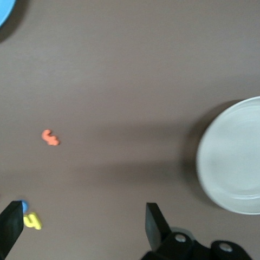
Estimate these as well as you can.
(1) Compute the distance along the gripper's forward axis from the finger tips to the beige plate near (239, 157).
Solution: 7.4 inches.
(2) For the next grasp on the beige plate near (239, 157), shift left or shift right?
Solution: Right.
